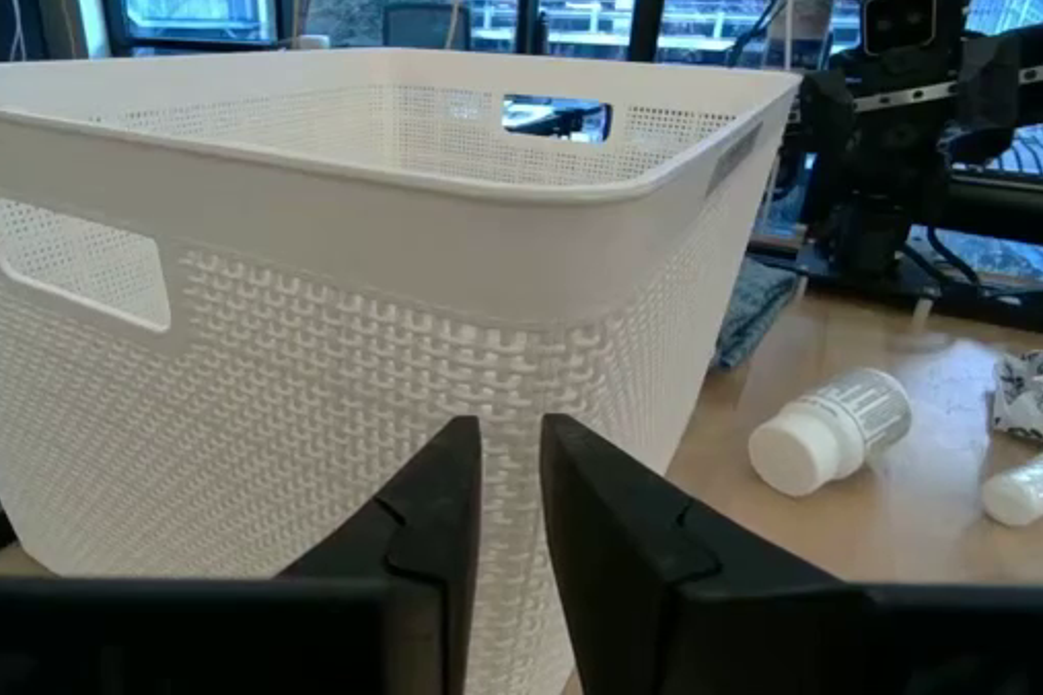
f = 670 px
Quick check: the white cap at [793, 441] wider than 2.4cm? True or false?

true

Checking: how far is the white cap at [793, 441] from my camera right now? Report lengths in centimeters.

37.1cm

